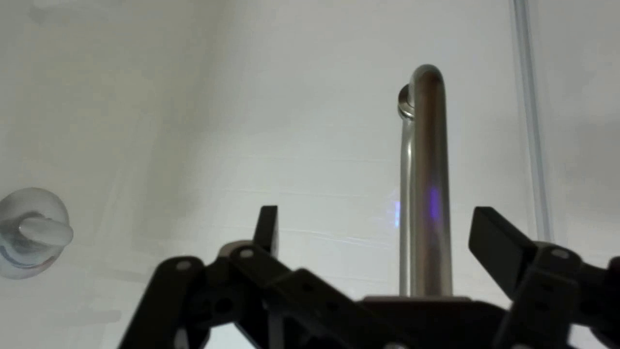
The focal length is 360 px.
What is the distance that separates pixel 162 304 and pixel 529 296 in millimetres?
93

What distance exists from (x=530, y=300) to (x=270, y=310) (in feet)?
0.215

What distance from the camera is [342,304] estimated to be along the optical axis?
8.6 centimetres

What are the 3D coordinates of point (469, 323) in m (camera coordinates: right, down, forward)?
(0.039, 0.037, 0.088)

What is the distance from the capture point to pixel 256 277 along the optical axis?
10.3 centimetres

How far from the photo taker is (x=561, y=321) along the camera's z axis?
0.080m

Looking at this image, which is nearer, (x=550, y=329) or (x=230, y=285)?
(x=550, y=329)

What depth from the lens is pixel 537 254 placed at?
0.118 metres

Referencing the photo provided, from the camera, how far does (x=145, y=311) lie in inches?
3.51

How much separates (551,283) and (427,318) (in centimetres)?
3.5

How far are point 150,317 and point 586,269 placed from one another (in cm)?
13.4

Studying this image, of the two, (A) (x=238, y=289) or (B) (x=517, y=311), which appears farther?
(A) (x=238, y=289)

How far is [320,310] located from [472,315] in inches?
1.57

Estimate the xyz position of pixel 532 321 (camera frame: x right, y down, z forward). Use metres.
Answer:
(0.049, 0.032, 0.079)

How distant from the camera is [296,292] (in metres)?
0.090

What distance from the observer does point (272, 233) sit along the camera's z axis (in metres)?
0.131

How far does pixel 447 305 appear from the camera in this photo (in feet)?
0.310

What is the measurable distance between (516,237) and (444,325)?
0.059m

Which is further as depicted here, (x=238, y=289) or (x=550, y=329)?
(x=238, y=289)

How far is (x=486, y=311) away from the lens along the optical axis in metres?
0.093

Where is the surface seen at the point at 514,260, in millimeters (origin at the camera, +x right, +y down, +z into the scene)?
(74, 31, 129)
